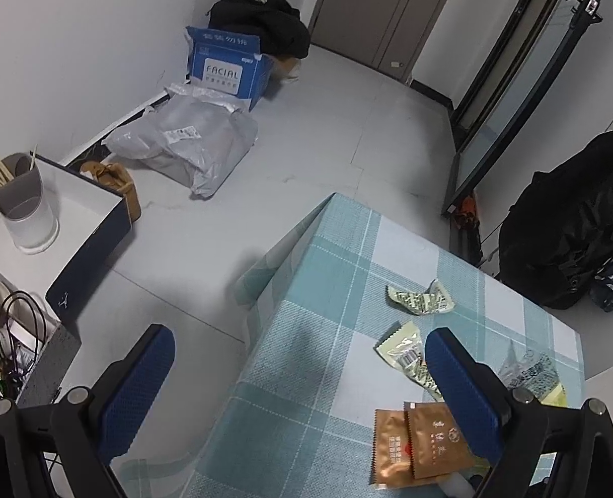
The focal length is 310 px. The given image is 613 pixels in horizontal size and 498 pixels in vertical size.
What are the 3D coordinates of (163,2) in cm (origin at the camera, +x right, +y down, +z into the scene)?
(-41.6, -72.8, 62.6)

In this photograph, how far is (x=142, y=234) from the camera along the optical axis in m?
0.68

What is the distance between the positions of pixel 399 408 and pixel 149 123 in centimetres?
83.3

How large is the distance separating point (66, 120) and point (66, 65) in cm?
15.2

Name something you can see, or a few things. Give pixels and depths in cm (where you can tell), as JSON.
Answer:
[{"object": "crumpled yellow plastic bag", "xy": [550, 393]}, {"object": "pale green printed wrapper", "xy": [401, 350], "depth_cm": 22.3}]

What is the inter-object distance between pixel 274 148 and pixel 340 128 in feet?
1.25

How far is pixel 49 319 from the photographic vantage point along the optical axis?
0.39 metres

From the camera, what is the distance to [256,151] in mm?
985

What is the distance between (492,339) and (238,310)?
51.5cm

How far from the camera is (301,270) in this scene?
0.25 meters

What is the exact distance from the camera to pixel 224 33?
32.22 inches

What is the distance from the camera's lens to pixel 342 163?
1.09 m

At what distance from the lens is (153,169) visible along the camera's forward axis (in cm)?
81.0

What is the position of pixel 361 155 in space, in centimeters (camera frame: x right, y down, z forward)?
(21.6, -36.5, 116.2)

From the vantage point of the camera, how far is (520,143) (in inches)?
33.52

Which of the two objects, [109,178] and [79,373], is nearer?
[79,373]

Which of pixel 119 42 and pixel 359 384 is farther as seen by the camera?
pixel 119 42

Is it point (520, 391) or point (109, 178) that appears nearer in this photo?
point (520, 391)
